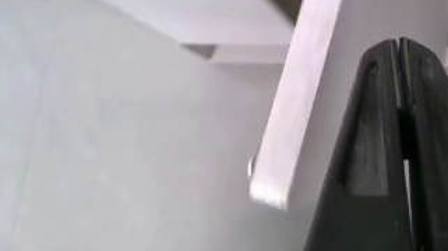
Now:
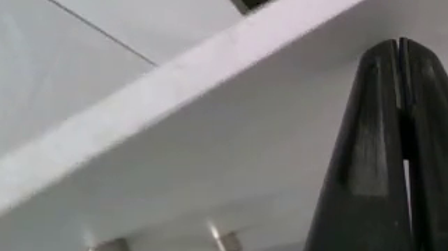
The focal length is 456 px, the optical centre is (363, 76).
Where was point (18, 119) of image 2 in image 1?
[37, 110]
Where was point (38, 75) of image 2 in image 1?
[45, 68]
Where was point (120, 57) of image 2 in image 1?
[116, 36]
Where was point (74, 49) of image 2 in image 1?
[72, 38]
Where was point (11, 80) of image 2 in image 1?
[22, 77]
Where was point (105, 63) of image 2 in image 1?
[103, 44]
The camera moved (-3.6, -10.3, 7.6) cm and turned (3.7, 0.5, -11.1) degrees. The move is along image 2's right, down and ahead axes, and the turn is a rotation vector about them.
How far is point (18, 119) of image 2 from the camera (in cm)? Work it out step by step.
Match in image 1: (37, 110)
Lens distortion: small
With the camera's turn undone = (37, 110) rotated by (-3.7, -0.5, 11.1) degrees = (27, 75)
Shift in y = 75 - 119 = -44 px
Pixels from centre = 75 - 76 = -1 px
Depth = (focal length · move down - pixels from centre · move ahead) / shift = (456 · (-10.3) - (-1) · 7.6) / (-44) = (-4696.8 - (-7.6)) / (-44) = -4689.2 / (-44) = 106.6 cm
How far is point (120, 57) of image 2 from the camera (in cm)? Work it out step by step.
Match in image 1: (116, 36)
Lens distortion: small
With the camera's turn undone = (116, 36) rotated by (-3.7, -0.5, 11.1) degrees = (122, 18)
Shift in y = 18 - 57 = -39 px
Pixels from centre = 18 - 76 = -58 px
Depth = (focal length · move down - pixels from centre · move ahead) / shift = (456 · (-10.3) - (-58) · 7.6) / (-39) = (-4696.8 - (-440.8)) / (-39) = -4256 / (-39) = 109.1 cm
